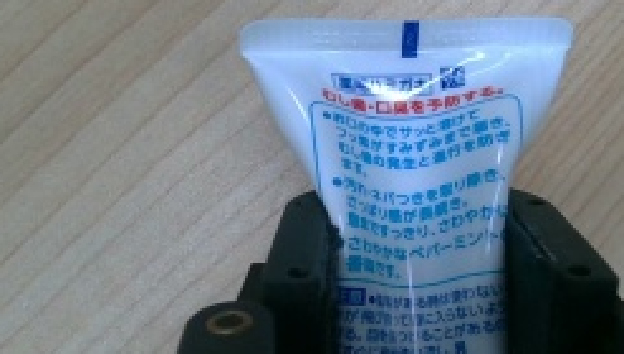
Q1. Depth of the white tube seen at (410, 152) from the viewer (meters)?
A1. Approx. 0.085 meters

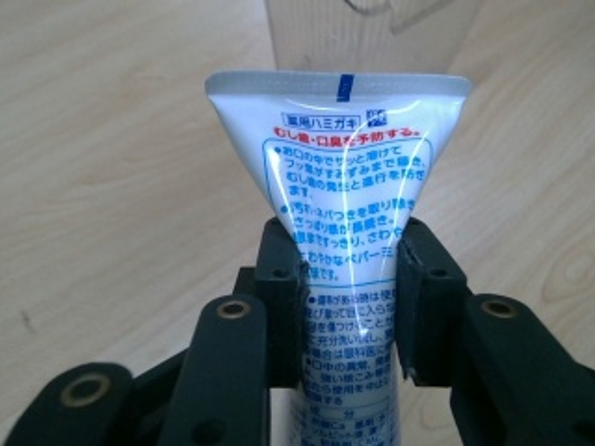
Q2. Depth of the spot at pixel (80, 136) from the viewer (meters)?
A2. Approx. 0.279 meters

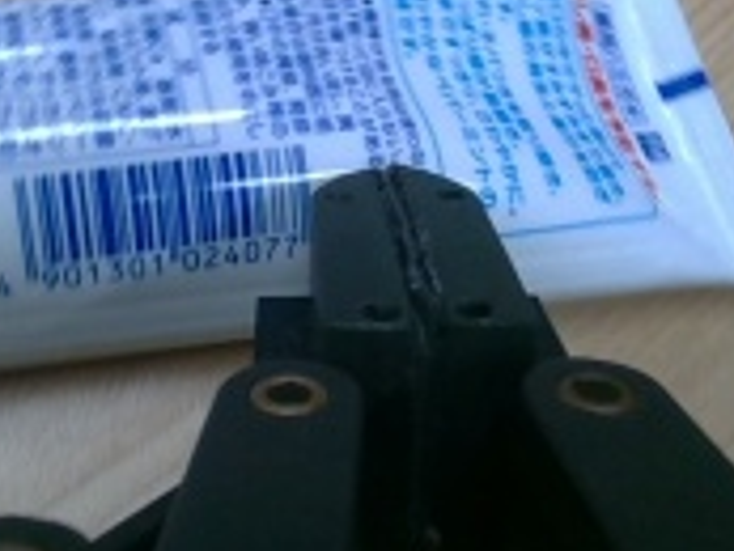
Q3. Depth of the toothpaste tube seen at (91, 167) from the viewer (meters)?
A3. Approx. 0.105 meters

